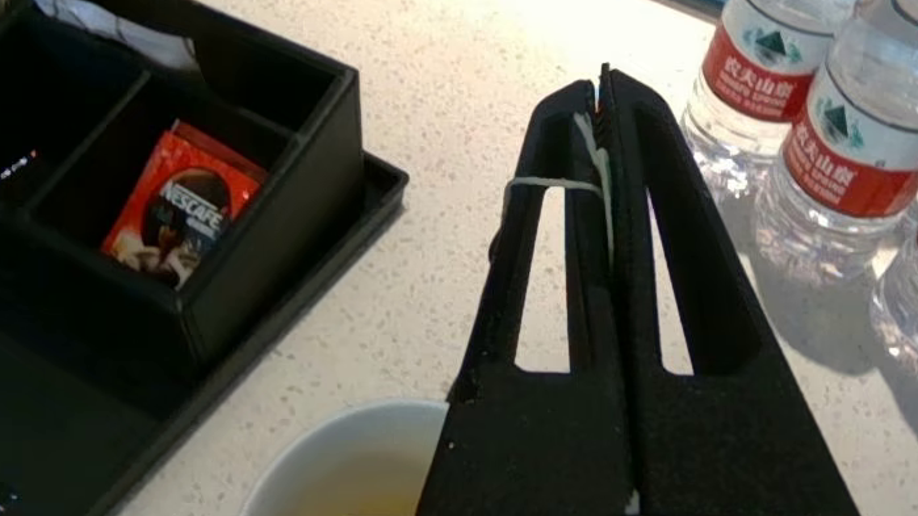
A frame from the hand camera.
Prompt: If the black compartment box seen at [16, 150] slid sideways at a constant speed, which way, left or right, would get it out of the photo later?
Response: Right

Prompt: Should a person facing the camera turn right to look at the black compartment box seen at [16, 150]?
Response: Yes

